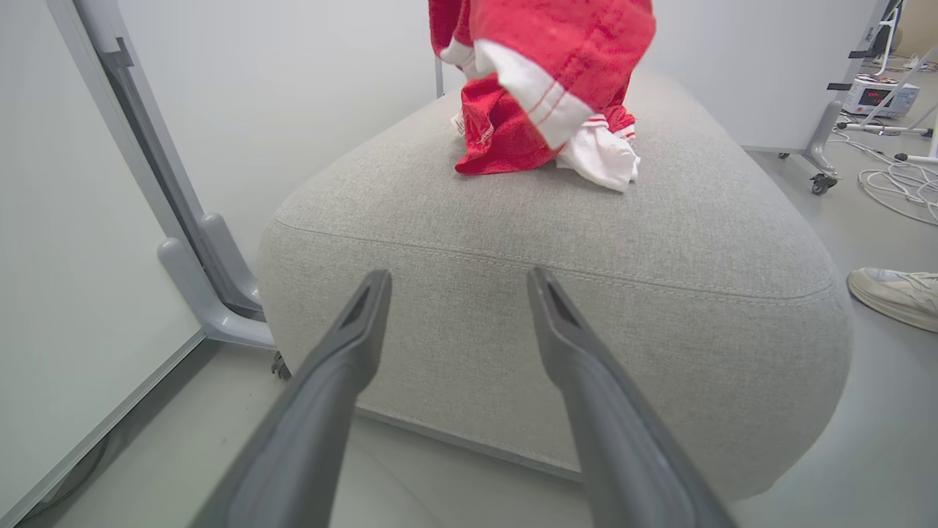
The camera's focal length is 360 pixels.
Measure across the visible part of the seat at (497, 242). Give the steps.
True span ≈ 50.5 cm
Endpoints: (299, 186), (852, 343)
Span in the image = √((852 - 299)² + (343 - 186)²) = 575 px
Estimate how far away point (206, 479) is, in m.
0.466
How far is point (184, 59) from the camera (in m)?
0.504
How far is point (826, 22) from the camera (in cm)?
98.4
